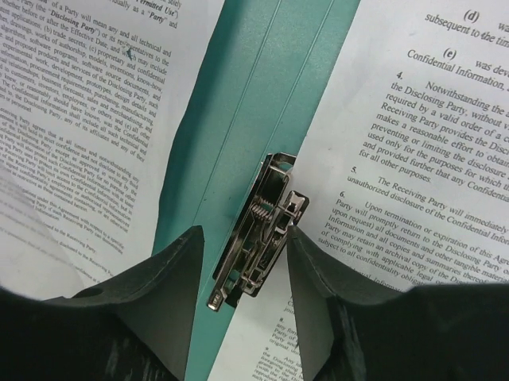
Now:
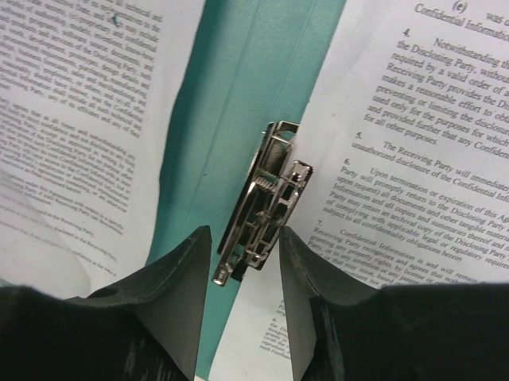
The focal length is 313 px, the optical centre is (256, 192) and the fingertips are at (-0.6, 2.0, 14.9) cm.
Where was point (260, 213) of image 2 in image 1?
[255, 240]
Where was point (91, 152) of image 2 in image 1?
[99, 172]
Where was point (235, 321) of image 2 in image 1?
[228, 349]
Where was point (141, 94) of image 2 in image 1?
[149, 121]
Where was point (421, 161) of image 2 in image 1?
[415, 197]
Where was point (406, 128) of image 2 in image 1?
[400, 165]
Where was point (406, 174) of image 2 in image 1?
[400, 209]
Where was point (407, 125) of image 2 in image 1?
[401, 161]
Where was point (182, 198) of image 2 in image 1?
[181, 223]
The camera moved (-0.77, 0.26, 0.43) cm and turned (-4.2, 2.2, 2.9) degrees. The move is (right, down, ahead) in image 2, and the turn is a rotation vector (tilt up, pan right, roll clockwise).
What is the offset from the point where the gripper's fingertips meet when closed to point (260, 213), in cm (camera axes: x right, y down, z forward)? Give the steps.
In image 1: (255, 240)
Lens distortion: small
Without the rotation = (255, 240) rotated by (4.2, -2.2, -2.9) degrees = (245, 217)
Parallax in x = 245 - 260 = -15 px
Pixels from centre = 245 - 256 = -11 px
Depth = (focal length * move right - pixels from centre * move ahead) / parallax = (313 * (-0.77) - (-11) * 0.43) / (-15) = (-241.01 - (-4.73)) / (-15) = -236.28 / (-15) = 15.8 cm
Right of the camera = (x - centre x) * depth / focal length = (260 - 256) * 15.8 / 313 = 0.2 cm
Down from the camera = (y - centre y) * depth / focal length = (213 - 192) * 15.8 / 313 = 1.1 cm
Offset = (right, down, depth) - fingertips = (0.2, 1.1, 15.8) - (-0.6, 2.0, 14.9) = (0.8, -0.9, 0.9) cm
Between the fingers? maybe
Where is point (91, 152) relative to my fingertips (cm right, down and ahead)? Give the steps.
In image 1: (99, 172)
Lens distortion: small
Without the rotation = (99, 172) rotated by (4.2, -2.2, -2.9) degrees = (81, 157)
Parallax in x = 81 - 91 = -10 px
Pixels from centre = 81 - 256 = -175 px
Depth = (focal length * move right - pixels from centre * move ahead) / parallax = (313 * (-0.77) - (-175) * 0.43) / (-10) = (-241.01 - (-75.25)) / (-10) = -165.76 / (-10) = 16.6 cm
Right of the camera ~ -8.9 cm
Down from the camera ~ -2.1 cm
Offset = (right, down, depth) - fingertips = (-8.9, -2.1, 16.6) - (-0.6, 2.0, 14.9) = (-8.3, -4.1, 1.7) cm
Between the fingers? no
